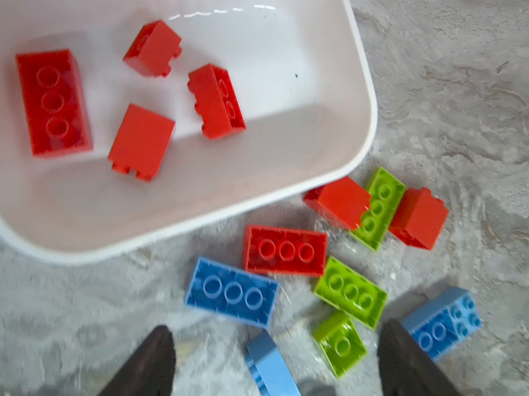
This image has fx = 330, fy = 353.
After giving the photo a quarter turn to the right, is the gripper above or below the lime green lego located at (342,287)?

above

Which of the gripper's sides, left or right, faces the red lego located at (51,84) from the wrist camera's view?

left

Which one, the blue brick located at (443,320) or the red lego located at (51,84), is not the rightmost of the two?

the red lego

Suppose the image is rotated 180 degrees. Which of the blue lego located at (231,292) or the red lego located at (51,84) would end up nearer the top edge?

the blue lego

If a tracker's offset is estimated x minus true x (rightward positive), and it put the estimate on the lime green lego located at (342,287) when the truth was the blue brick located at (443,320), is the offset positive or negative?

negative

